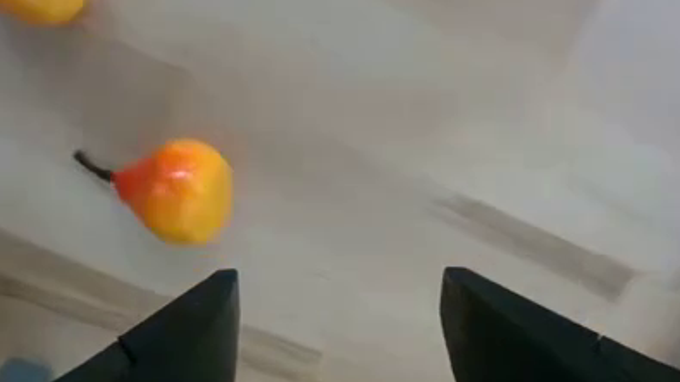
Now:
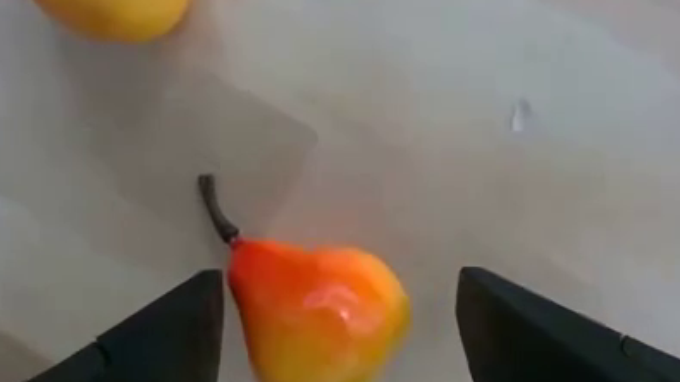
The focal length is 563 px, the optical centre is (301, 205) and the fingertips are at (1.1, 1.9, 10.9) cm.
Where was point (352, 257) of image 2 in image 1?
[187, 146]
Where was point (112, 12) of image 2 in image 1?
[41, 10]
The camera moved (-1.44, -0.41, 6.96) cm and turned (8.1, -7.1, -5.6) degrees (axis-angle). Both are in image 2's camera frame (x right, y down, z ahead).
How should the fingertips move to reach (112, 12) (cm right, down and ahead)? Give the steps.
Same point in image 1: (41, 10)
Lens distortion: small
Corrected for the turn = (41, 10) rotated by (-8.1, 7.1, 5.6) degrees = (144, 83)
Parallax in y = 83 - 12 = 71 px
Pixels from centre = 83 - 205 = -122 px
Depth = (focal length · move down - pixels from centre · move ahead) / parallax = (563 · (-0.41) - (-122) · 6.96) / 71 = (-230.83 - (-849.12)) / 71 = 618.29 / 71 = 8.7 cm
Right of the camera = (x - centre x) · depth / focal length = (112 - 301) · 8.7 / 563 = -2.9 cm
Down from the camera = (y - centre y) · depth / focal length = (12 - 205) · 8.7 / 563 = -3.0 cm
Offset = (right, down, depth) - fingertips = (-2.9, -3.0, 8.7) - (1.1, 1.9, 10.9) = (-4.0, -4.9, -2.2) cm
Would the fingertips close on that exact spot? no
